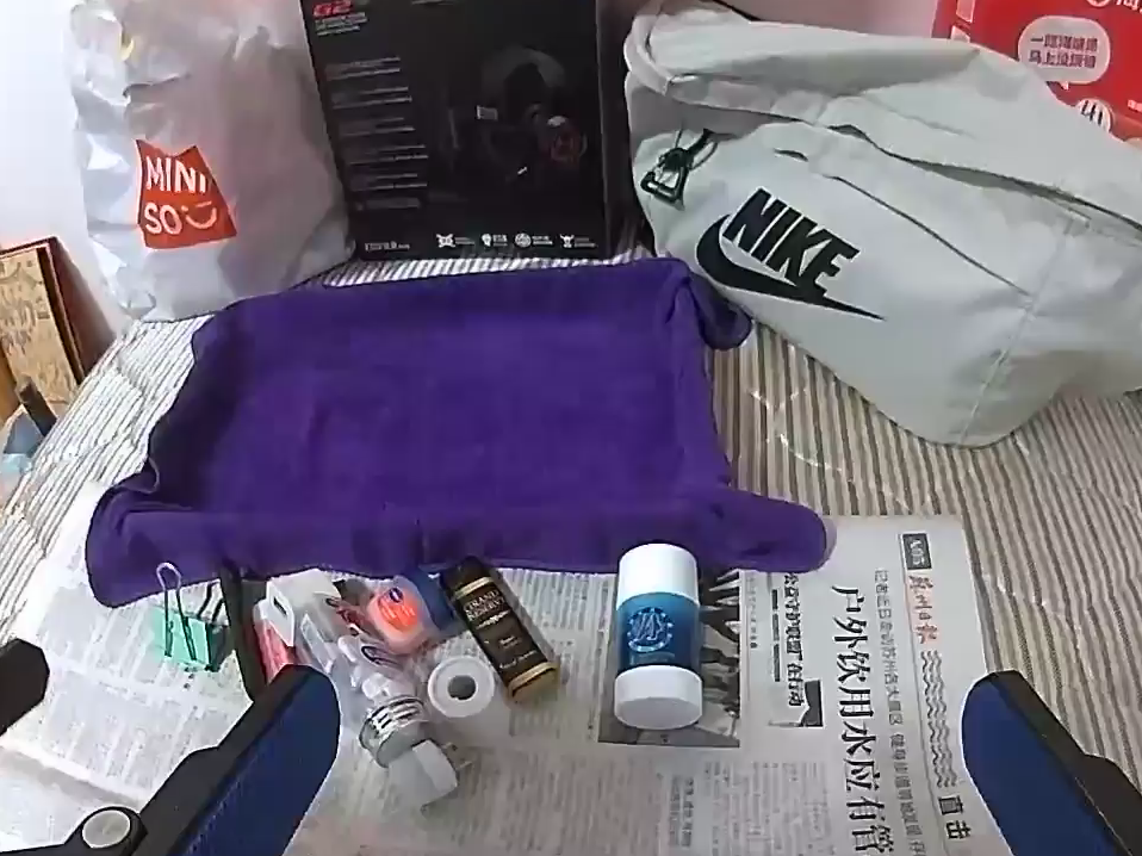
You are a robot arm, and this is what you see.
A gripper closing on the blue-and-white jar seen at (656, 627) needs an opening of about 3.6 cm.
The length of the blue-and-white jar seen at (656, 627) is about 8.2 cm.
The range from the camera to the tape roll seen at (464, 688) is 28.9 cm.
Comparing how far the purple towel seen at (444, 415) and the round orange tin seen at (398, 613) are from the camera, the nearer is the round orange tin.
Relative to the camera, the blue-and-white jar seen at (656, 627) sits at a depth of 29.4 cm.
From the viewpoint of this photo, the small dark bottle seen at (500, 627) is 32.2 cm away.
